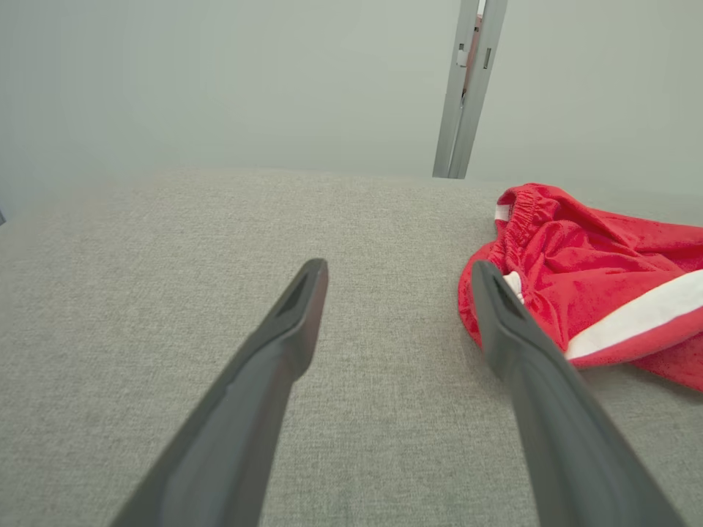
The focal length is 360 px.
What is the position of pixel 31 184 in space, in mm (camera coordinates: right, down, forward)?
(-688, -171, 802)

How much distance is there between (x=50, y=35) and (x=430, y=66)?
0.672m

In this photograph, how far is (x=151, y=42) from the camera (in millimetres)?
632

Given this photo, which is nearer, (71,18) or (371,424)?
(371,424)

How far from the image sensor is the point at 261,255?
0.964ft

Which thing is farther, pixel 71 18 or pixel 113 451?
pixel 71 18

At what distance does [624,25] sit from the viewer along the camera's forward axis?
0.572 m

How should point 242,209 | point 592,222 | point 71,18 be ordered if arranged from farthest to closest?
1. point 71,18
2. point 242,209
3. point 592,222

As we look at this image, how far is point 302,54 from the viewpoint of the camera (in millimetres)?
633

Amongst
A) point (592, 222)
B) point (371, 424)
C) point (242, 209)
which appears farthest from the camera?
point (242, 209)

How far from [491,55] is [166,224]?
617 millimetres

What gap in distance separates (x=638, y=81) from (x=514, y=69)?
0.259 meters

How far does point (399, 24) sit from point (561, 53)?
0.307 metres

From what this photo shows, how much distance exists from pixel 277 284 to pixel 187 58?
0.587 m

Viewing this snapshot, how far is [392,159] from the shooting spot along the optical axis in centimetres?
74.4

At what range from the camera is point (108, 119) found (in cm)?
71.5

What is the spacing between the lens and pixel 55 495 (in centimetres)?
16.7

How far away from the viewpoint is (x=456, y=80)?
2.125 ft

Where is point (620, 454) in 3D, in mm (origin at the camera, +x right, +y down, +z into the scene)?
(43, 31, 52)

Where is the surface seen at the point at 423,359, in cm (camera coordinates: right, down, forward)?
(4.5, 5.9, 21.9)

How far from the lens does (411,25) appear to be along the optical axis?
597 mm

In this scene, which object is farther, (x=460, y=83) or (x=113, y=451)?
(x=460, y=83)

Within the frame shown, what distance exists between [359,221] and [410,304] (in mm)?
116
